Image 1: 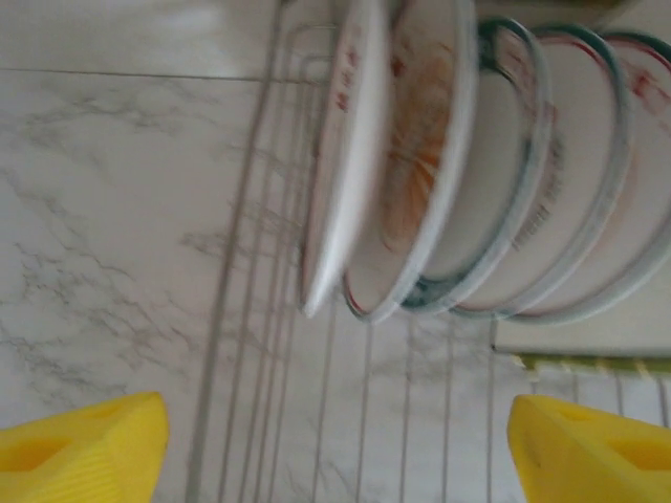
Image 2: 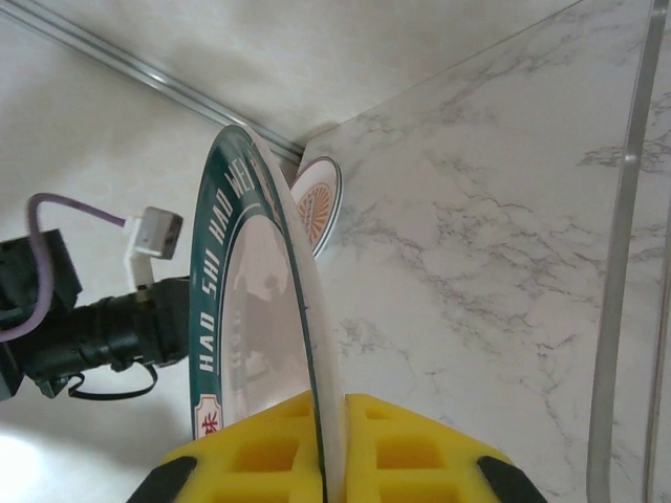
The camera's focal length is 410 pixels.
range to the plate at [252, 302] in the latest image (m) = 0.166
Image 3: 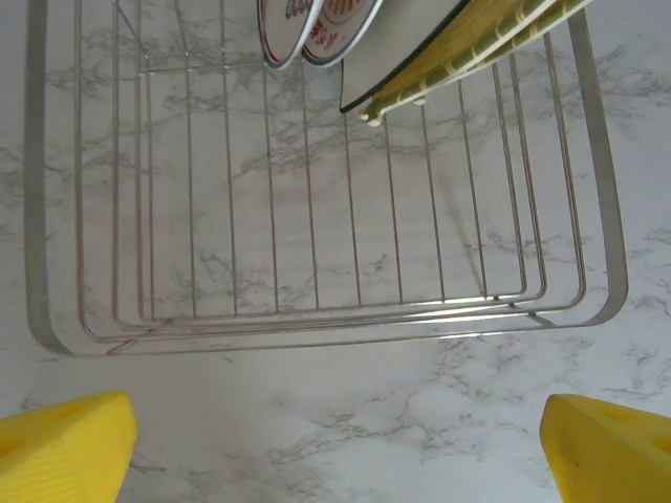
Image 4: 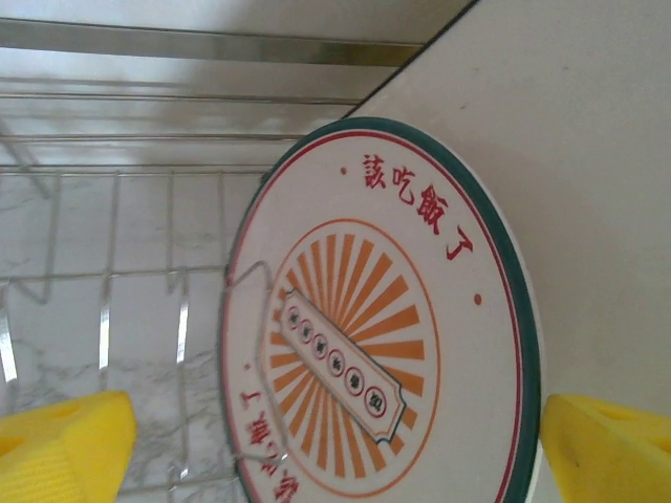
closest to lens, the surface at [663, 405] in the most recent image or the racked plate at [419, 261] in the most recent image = surface at [663, 405] in the most recent image
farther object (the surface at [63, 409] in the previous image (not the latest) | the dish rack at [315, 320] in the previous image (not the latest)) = dish rack at [315, 320] in the previous image (not the latest)
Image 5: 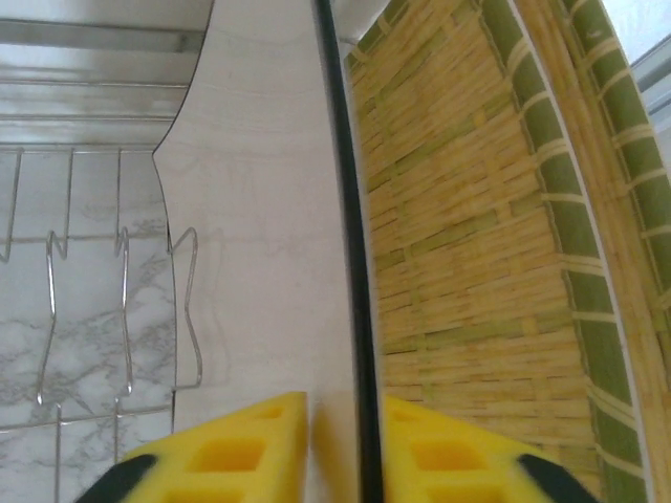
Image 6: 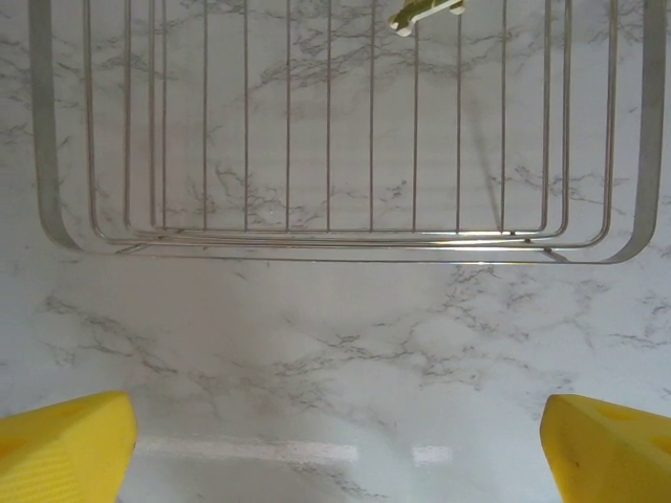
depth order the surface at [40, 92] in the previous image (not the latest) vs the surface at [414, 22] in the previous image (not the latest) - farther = surface at [40, 92] in the previous image (not the latest)
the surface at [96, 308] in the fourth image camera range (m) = 0.239
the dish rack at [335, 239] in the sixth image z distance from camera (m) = 0.316
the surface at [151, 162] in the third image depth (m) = 0.341
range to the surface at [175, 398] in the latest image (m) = 0.331
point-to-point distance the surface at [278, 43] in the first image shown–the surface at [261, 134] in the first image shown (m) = 0.080
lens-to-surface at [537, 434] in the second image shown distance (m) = 0.279
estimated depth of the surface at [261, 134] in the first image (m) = 0.387
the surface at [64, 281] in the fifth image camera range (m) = 0.273
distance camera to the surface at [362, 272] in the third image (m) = 0.324
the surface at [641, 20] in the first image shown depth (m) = 0.243
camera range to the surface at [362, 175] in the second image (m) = 0.591
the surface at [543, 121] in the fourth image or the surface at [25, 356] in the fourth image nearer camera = surface at [543, 121] in the fourth image
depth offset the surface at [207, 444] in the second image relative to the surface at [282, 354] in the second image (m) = -0.085
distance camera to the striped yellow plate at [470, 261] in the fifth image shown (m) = 0.133
